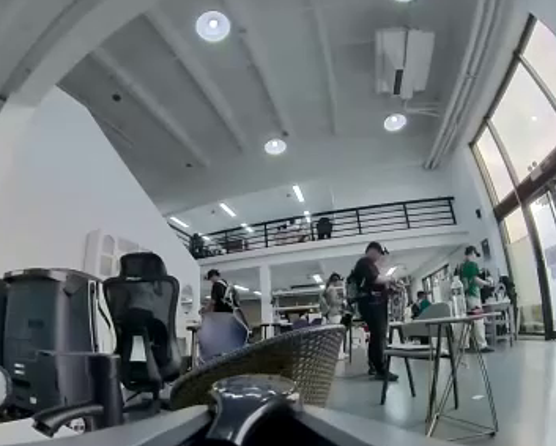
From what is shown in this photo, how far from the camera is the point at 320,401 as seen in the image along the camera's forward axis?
501 mm

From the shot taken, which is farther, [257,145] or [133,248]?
[257,145]

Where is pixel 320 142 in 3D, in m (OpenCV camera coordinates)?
(1.218, -2.337, 7.016)

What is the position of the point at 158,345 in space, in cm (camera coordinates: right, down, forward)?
(-71.8, 70.1, 118.0)

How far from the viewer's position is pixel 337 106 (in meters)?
6.008

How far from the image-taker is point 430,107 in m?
5.103

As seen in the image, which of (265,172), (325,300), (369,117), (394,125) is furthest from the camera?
(265,172)

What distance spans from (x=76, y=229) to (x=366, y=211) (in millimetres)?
6150

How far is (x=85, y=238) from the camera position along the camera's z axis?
2.441 metres

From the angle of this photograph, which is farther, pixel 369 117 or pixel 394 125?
pixel 369 117

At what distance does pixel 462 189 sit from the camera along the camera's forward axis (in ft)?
17.144

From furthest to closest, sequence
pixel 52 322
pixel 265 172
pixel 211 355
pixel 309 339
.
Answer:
pixel 265 172
pixel 211 355
pixel 52 322
pixel 309 339

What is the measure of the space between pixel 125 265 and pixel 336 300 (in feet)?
11.671

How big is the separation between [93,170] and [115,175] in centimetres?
39.7

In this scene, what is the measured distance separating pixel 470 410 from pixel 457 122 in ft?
19.010

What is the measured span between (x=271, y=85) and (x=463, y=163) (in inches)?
187.79

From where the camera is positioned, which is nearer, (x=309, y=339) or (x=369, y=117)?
(x=309, y=339)

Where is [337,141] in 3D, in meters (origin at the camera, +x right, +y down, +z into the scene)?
(1.694, -2.373, 6.913)

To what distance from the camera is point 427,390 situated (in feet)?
5.119

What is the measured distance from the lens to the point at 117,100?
4762mm

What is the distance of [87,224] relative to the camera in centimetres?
250.3

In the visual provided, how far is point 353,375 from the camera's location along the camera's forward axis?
94.19 inches

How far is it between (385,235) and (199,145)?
19.109ft
